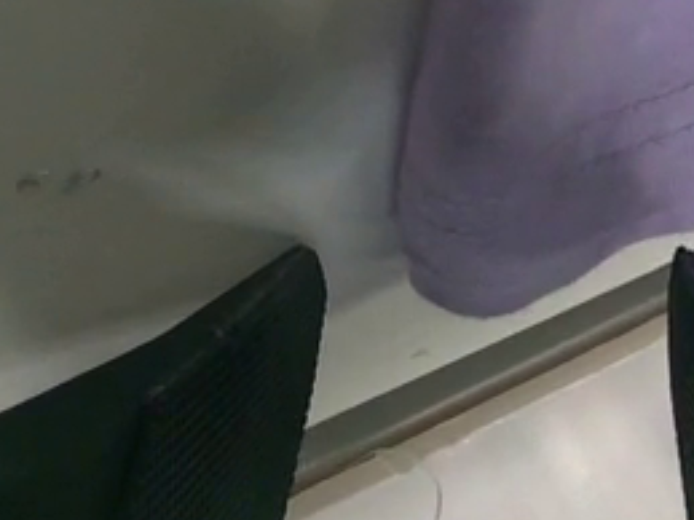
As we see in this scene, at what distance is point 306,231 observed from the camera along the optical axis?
147 mm

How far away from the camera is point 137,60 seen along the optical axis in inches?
4.33

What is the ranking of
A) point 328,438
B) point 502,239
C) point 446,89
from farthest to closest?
1. point 328,438
2. point 502,239
3. point 446,89

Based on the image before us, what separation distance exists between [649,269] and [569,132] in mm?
84

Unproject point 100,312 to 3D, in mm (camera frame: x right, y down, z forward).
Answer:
(-30, 6, 140)

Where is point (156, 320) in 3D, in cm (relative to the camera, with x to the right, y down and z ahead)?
(-2.5, 0.8, 14.7)

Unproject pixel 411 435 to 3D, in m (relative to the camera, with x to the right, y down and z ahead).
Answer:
(0.013, 0.033, 0.204)

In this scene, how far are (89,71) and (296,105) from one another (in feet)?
0.085

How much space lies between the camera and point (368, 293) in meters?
0.167

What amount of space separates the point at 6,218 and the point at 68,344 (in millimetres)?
27

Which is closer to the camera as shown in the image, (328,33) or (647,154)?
(328,33)

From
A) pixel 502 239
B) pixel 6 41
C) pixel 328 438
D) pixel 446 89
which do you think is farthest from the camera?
pixel 328 438

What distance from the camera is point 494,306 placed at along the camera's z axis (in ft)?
0.540

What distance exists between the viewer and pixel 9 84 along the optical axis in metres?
0.105

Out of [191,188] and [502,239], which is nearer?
[191,188]

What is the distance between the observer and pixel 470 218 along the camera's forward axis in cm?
14.5

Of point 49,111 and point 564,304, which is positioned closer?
point 49,111

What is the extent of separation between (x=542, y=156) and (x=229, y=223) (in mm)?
42

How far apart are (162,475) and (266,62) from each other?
0.152ft

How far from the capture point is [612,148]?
0.473 ft

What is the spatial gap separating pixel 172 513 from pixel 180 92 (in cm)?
4.4

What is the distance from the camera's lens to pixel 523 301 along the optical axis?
0.166 metres

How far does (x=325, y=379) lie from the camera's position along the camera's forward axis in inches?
7.22
